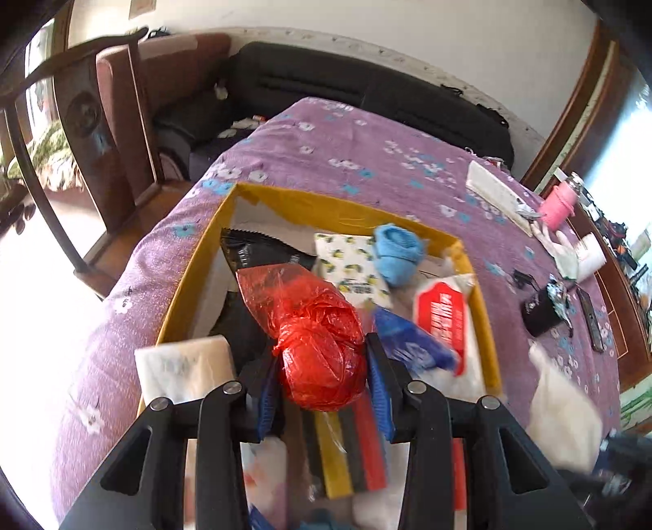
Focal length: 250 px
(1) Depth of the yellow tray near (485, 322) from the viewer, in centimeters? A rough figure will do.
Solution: 18
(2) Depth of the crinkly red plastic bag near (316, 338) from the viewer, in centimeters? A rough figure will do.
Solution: 9
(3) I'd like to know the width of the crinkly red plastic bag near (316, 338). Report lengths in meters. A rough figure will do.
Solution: 0.04
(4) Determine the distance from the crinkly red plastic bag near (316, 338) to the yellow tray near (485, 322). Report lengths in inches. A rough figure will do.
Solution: 6
